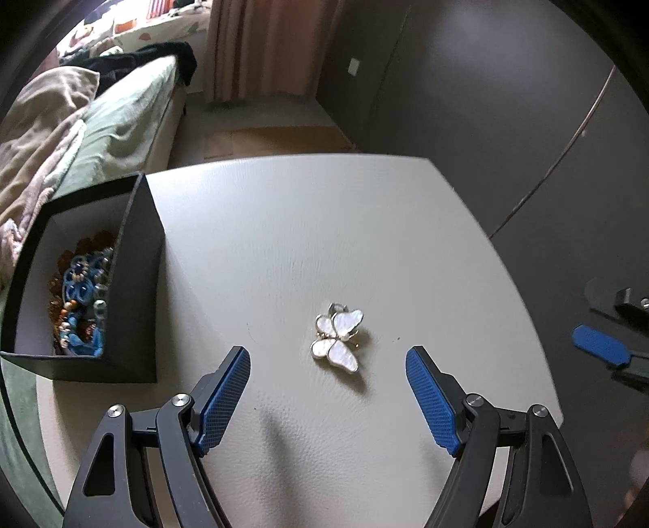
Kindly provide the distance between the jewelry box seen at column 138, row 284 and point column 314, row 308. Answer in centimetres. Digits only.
10.8
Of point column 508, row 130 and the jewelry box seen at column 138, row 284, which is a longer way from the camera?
point column 508, row 130
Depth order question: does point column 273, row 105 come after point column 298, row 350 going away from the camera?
Yes.
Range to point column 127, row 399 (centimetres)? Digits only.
9.9
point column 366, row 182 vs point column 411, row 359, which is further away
point column 366, row 182
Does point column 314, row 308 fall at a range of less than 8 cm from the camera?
No.
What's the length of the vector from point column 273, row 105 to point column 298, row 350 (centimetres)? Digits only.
148.2
